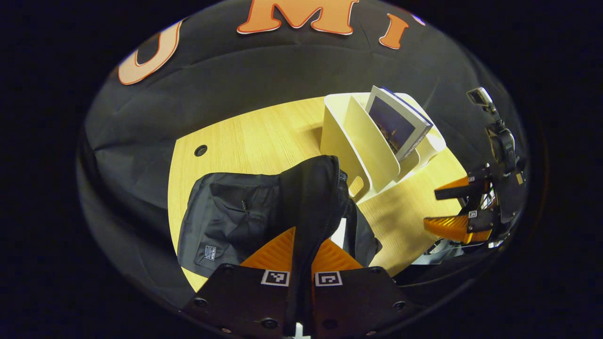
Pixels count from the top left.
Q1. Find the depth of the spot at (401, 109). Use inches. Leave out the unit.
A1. 9

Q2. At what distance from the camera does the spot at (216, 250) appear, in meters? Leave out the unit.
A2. 0.23

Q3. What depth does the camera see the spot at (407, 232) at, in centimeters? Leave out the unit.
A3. 31

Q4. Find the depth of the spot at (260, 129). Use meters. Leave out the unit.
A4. 0.45

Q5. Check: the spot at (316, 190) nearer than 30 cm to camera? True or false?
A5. True

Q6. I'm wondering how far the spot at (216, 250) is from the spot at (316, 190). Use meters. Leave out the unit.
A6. 0.26

